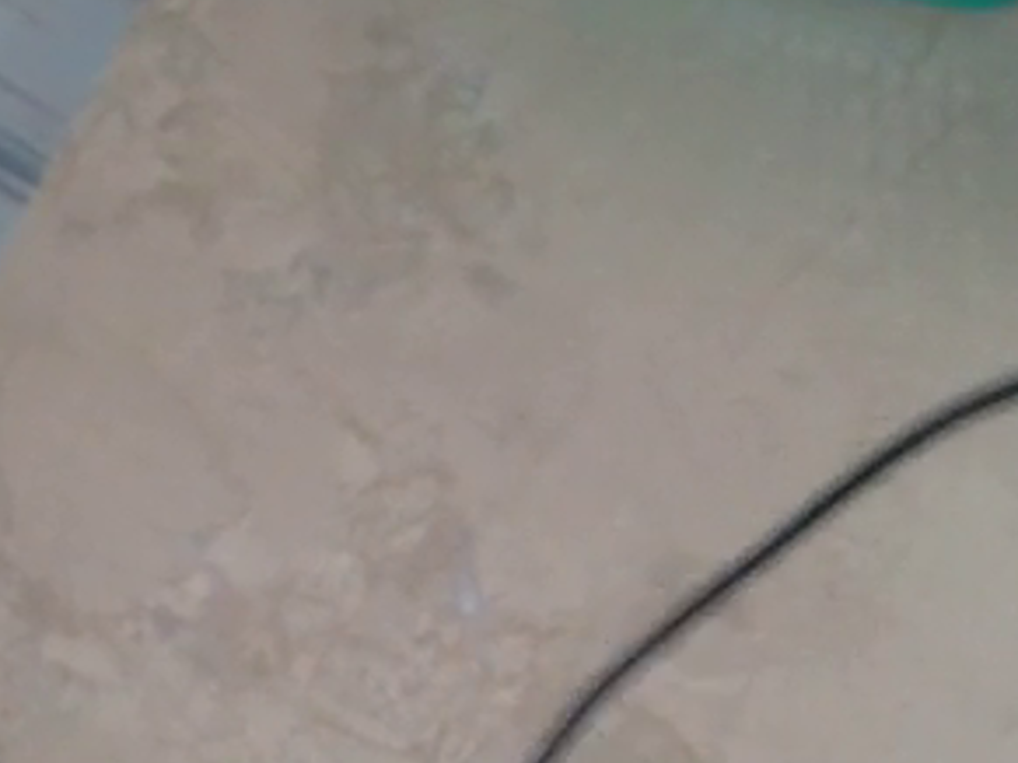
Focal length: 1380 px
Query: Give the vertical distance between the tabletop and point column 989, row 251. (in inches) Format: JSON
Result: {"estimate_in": 0.0}
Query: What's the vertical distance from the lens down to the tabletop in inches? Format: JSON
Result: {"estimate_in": 12.9}
